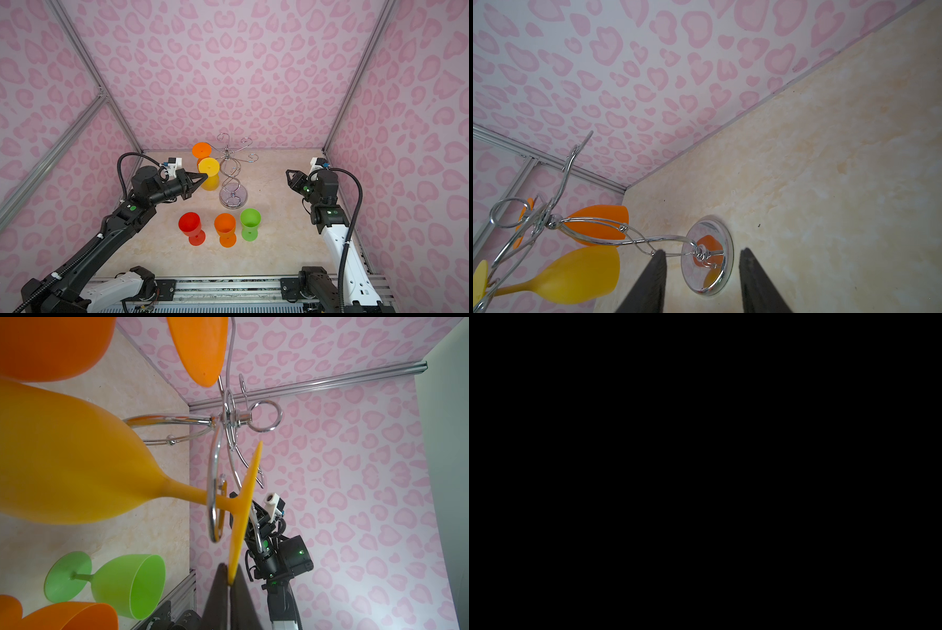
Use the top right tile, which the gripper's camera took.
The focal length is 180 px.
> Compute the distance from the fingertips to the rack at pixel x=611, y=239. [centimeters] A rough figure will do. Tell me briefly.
Roughly 28 cm.
